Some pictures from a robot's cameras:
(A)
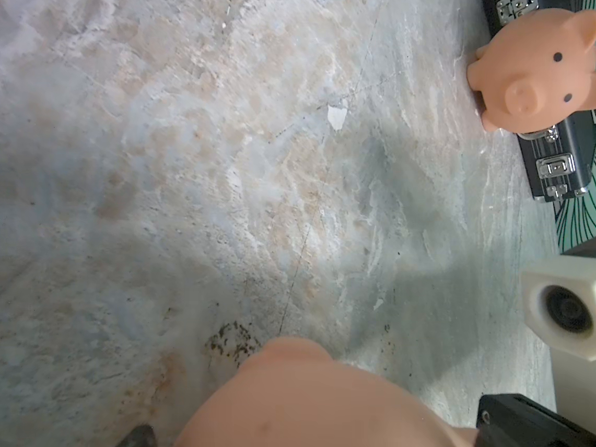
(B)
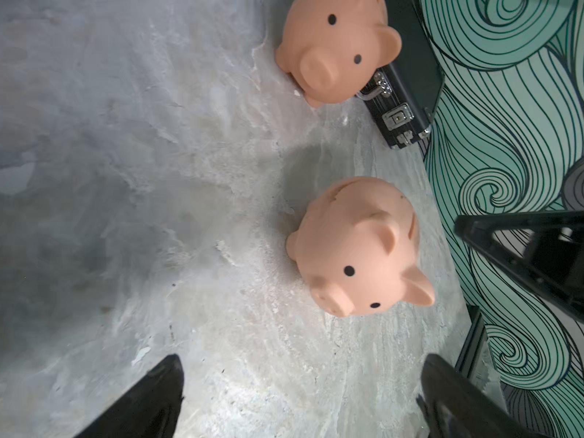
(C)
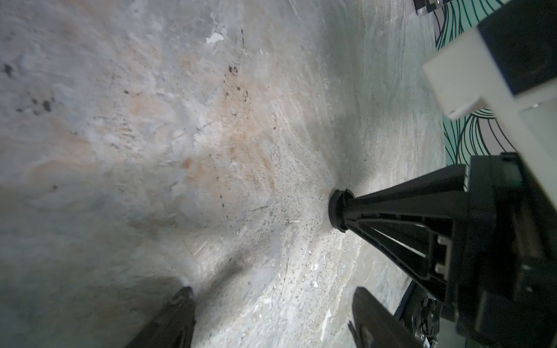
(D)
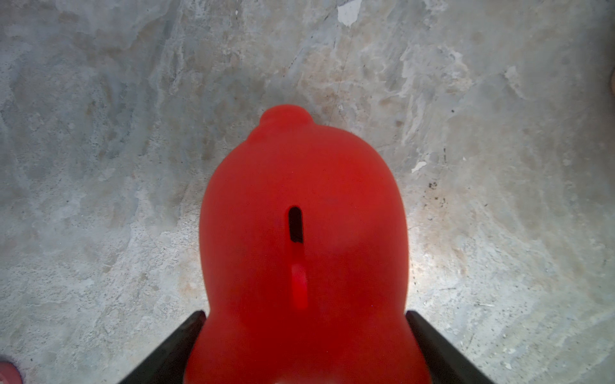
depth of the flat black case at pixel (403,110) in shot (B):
14 in.
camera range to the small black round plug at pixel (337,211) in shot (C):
7 in.
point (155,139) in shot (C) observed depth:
4 in.
